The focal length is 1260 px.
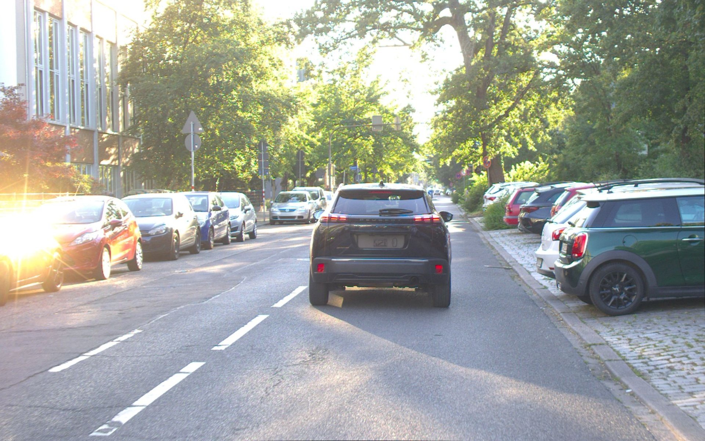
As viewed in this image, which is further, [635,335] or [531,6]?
[531,6]

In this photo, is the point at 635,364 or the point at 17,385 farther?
the point at 635,364

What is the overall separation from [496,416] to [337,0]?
53.9 meters

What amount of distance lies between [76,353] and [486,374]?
3.71 metres

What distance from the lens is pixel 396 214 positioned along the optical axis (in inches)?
580

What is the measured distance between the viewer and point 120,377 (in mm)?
9905

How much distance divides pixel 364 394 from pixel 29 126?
3015cm

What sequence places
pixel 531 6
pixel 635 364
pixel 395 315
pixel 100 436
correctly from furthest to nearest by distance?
pixel 531 6 → pixel 395 315 → pixel 635 364 → pixel 100 436

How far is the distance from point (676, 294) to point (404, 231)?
321 centimetres

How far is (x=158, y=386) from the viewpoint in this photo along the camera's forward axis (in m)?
9.45

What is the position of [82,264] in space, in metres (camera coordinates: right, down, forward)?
(-4.49, 0.81, 21.08)

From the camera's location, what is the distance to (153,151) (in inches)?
2381

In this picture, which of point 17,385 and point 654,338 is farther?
point 654,338

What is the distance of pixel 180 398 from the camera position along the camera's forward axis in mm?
8849

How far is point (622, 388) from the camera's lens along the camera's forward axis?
9.90 meters

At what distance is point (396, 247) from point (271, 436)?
7.27 m

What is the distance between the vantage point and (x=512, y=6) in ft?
189

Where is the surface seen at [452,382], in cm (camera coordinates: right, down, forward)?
(80, 128, 978)

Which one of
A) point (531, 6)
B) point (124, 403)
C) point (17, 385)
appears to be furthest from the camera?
point (531, 6)

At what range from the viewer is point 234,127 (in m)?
57.4

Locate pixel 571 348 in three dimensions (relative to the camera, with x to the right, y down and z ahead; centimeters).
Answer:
(213, 126, 1208)

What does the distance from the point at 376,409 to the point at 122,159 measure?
54.2 m

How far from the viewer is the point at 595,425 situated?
26.2ft
